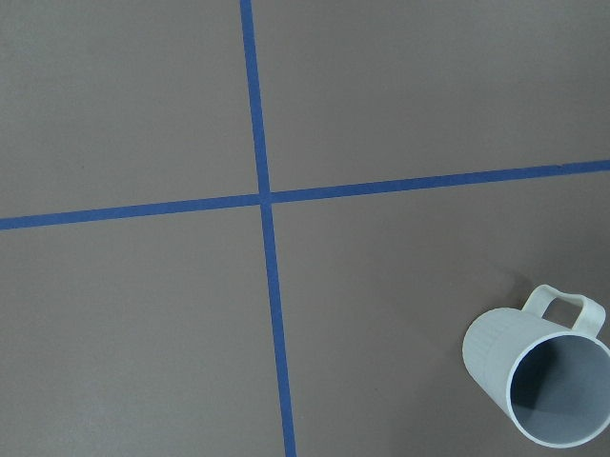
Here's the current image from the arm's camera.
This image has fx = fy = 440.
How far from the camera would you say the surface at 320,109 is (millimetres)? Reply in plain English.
In this image, the depth of the surface at 320,109 is roughly 394 mm.
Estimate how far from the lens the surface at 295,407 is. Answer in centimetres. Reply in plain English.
Looking through the camera, the surface at 295,407 is about 40.2 cm away.
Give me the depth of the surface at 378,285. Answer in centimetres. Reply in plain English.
The surface at 378,285 lies at roughly 39.9 cm from the camera.
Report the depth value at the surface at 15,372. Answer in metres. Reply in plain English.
The camera is separated from the surface at 15,372 by 0.398 m.
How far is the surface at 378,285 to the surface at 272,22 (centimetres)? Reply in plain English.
The Euclidean distance from the surface at 378,285 to the surface at 272,22 measures 25.2 cm.
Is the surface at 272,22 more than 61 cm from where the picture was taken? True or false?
false
